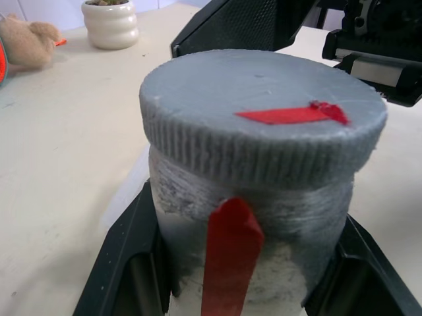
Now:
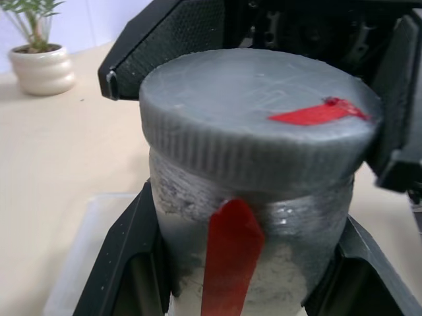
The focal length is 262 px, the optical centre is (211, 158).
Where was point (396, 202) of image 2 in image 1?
out of view
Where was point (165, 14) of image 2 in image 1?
moved
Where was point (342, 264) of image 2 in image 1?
on the gripper
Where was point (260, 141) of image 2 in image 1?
moved
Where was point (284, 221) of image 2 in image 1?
moved
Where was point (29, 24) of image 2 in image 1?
out of view
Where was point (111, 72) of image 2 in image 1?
moved
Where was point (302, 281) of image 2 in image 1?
on the gripper
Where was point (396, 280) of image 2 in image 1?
on the gripper
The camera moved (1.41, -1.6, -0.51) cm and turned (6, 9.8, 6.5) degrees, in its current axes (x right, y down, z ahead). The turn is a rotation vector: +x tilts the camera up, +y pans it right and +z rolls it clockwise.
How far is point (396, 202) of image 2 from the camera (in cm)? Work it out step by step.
In image 1: out of view, so can't triangulate
Depth ≈ 31.0 cm
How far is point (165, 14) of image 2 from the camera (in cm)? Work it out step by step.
In image 1: it moved, so can't triangulate
Depth ≈ 6.2 cm
